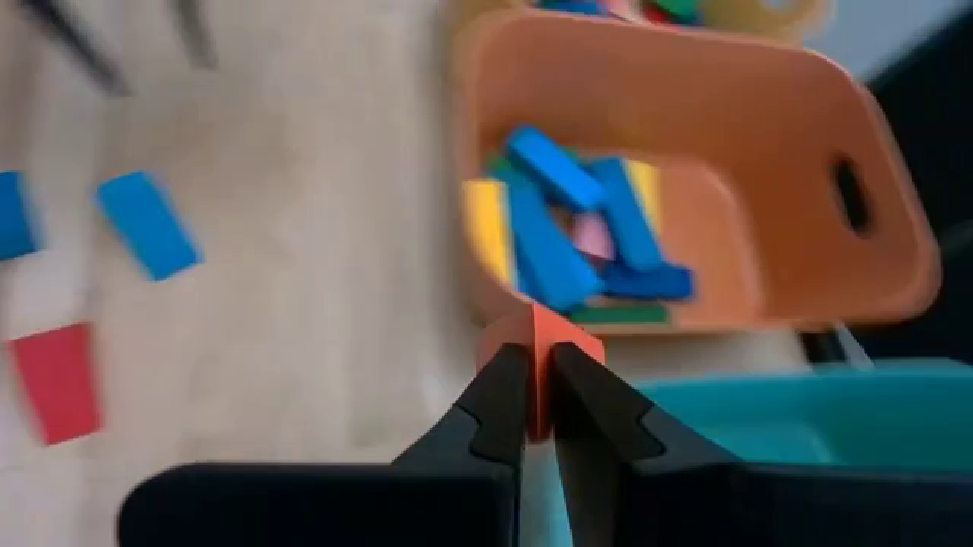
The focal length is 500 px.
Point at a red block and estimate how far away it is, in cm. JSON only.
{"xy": [52, 354], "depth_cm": 27.1}
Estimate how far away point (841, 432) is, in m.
0.335
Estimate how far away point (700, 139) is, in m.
0.392
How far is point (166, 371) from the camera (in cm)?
28.6
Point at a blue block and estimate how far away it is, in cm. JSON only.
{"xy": [137, 205], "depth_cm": 30.1}
